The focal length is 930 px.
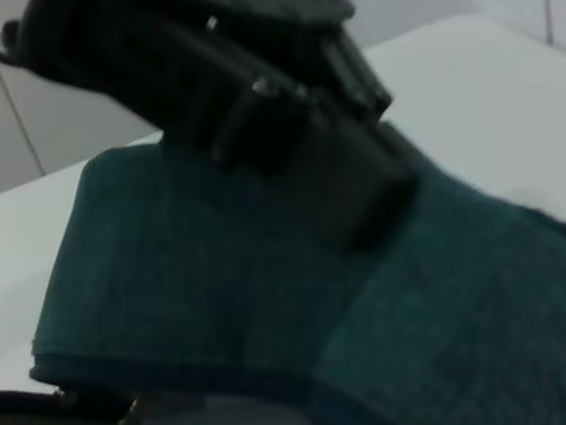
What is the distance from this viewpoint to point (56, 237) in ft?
2.097

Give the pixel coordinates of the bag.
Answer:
(490, 348)

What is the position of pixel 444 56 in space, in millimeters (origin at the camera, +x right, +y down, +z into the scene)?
(125, -121, 745)

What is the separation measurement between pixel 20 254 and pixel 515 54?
0.390 metres

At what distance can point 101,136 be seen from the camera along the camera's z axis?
1468mm

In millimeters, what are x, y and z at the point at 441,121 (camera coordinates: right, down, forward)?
(110, -63, 664)

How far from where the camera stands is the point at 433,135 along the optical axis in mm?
653

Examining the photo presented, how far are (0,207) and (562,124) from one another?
1.308 feet

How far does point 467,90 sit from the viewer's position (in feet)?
2.277

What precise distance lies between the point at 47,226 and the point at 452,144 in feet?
0.935

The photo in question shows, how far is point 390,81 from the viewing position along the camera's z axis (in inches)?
28.76

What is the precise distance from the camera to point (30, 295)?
58.6 centimetres

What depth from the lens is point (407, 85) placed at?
0.719m

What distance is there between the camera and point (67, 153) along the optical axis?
1.474 metres
